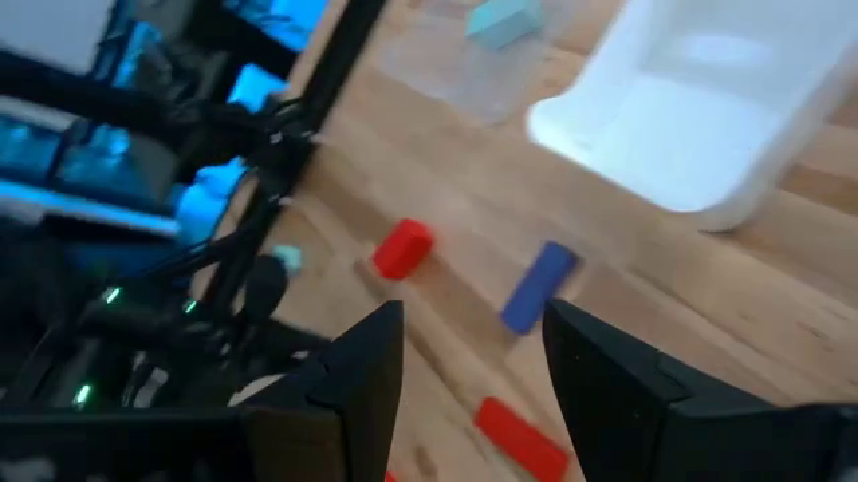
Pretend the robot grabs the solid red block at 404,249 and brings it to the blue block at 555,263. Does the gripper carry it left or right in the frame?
Right.
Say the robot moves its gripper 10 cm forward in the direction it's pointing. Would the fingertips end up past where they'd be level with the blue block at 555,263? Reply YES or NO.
NO.
